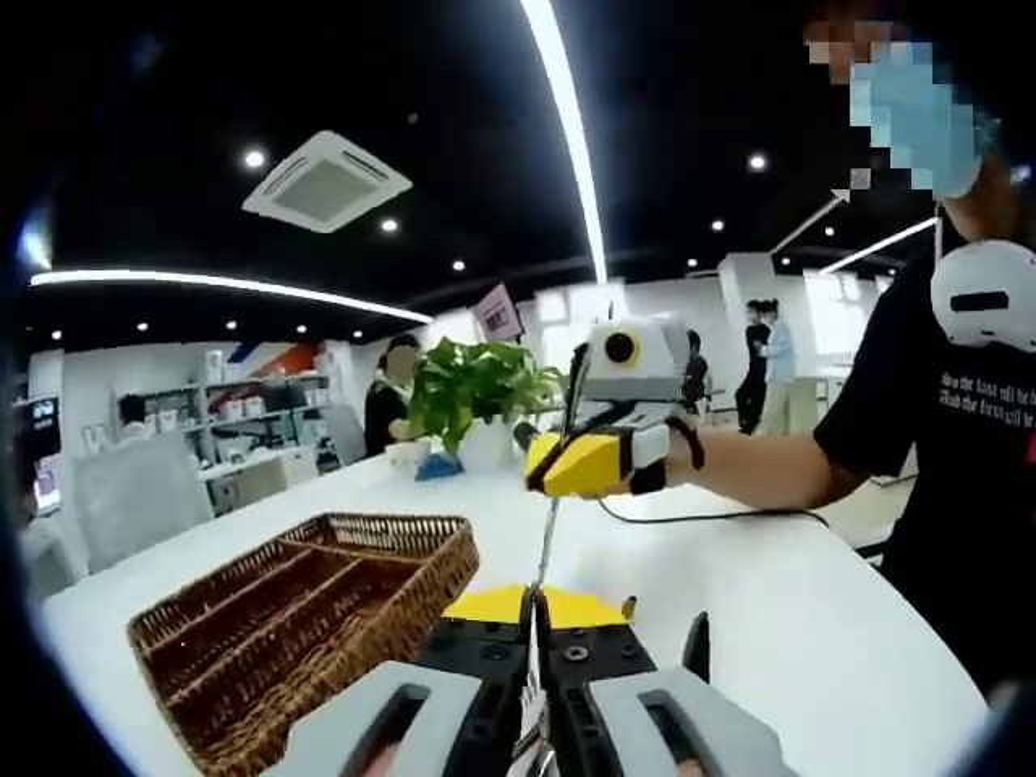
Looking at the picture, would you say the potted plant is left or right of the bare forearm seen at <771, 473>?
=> left
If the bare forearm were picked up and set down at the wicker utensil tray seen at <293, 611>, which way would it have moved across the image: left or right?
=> left
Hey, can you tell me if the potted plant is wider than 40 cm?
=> no
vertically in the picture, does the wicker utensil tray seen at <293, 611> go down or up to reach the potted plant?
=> up
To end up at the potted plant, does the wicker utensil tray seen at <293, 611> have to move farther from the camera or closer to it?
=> farther
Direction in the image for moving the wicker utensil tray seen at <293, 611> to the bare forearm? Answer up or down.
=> up
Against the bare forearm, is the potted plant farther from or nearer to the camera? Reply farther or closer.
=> farther
